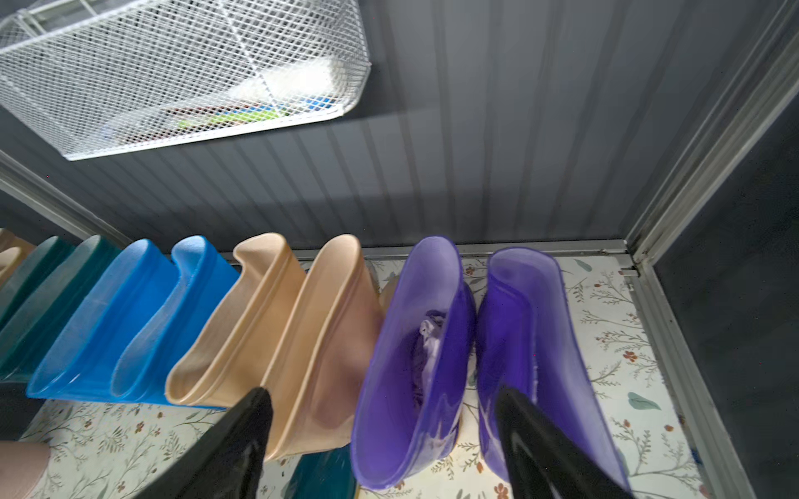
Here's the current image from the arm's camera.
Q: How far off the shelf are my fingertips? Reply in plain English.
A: The tips are 359 millimetres up.
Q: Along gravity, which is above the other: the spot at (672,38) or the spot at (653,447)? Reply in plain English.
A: It's the spot at (672,38).
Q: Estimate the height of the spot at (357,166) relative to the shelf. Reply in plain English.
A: It's 194 millimetres up.
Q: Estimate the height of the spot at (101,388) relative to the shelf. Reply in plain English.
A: Its height is 233 millimetres.
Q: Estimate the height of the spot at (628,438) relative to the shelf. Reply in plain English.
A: It's 0 millimetres up.
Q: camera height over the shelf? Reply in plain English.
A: It's 462 millimetres up.
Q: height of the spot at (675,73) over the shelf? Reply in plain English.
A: It's 261 millimetres up.
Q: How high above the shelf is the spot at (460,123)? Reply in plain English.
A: It's 243 millimetres up.
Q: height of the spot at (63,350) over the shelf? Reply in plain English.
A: It's 268 millimetres up.
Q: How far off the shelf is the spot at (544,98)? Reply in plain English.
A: Its height is 257 millimetres.
